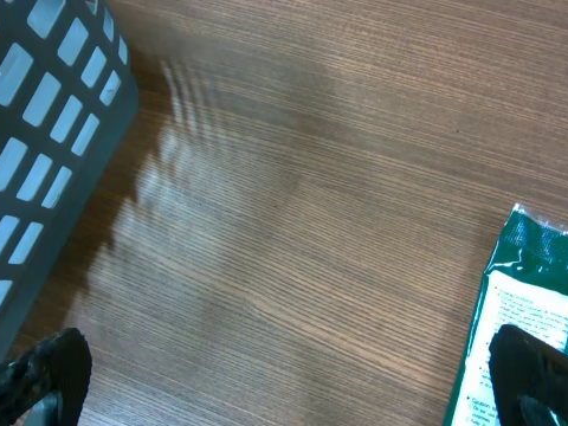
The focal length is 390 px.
Looking at a transparency of this image from its reverse side, is the packet at (567,288) to the left or right?

Left.

Which side of the packet at (567,288) do I nudge, right or left, so it ends up farther from the middle of the image?

Left.

